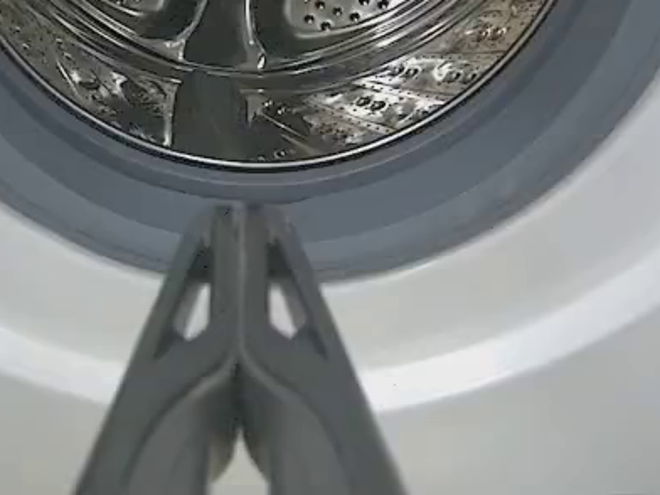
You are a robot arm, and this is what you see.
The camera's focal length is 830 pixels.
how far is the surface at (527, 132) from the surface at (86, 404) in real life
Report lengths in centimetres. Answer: 26.6 centimetres
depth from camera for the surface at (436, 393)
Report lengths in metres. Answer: 0.450 metres
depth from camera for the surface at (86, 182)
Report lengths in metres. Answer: 0.396 metres
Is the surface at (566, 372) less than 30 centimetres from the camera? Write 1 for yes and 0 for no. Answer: 0
